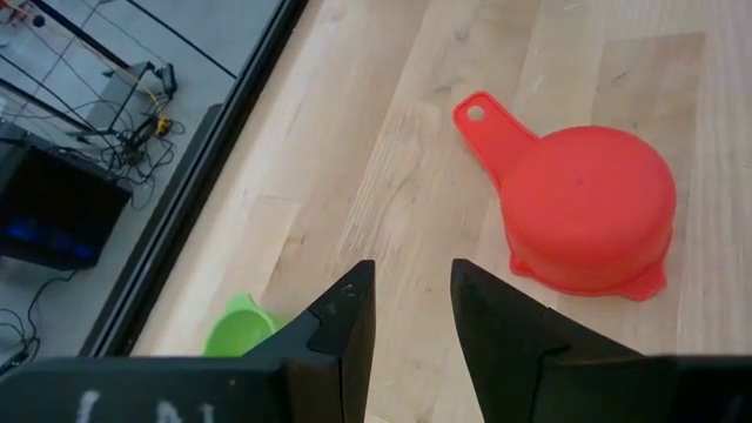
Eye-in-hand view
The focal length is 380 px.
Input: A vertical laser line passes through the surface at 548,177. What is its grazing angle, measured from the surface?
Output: around 88 degrees
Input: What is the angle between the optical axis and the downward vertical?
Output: around 38 degrees
